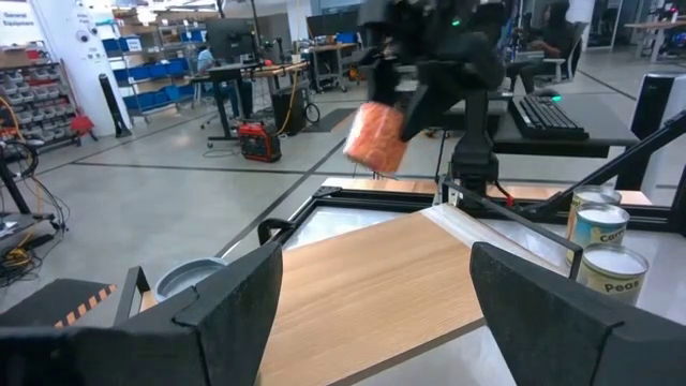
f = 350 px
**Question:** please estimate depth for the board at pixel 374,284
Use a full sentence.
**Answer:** The photo places the board at pixel 374,284 at a depth of 0.35 m.

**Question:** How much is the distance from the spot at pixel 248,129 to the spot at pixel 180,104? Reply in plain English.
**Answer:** Straight-line distance, the spot at pixel 248,129 to the spot at pixel 180,104: 3.01 m.

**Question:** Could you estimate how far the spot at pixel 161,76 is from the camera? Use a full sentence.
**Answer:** The spot at pixel 161,76 sits 5.70 m from the camera.

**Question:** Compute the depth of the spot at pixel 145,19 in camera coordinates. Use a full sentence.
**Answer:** The spot at pixel 145,19 appears at a camera distance of 5.30 m.

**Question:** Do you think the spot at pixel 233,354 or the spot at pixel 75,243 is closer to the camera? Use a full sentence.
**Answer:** The nearer to the camera, of the spot at pixel 233,354 and the spot at pixel 75,243, is the spot at pixel 233,354.

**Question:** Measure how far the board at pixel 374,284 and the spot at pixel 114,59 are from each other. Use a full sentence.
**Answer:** The board at pixel 374,284 and the spot at pixel 114,59 sit about 6.49 m from each other.

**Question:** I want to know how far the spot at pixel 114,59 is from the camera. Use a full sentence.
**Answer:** The spot at pixel 114,59 lies at roughly 5.29 m from the camera.

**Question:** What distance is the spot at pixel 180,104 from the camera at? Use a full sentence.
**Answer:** The camera sees the spot at pixel 180,104 at a depth of 5.98 m.

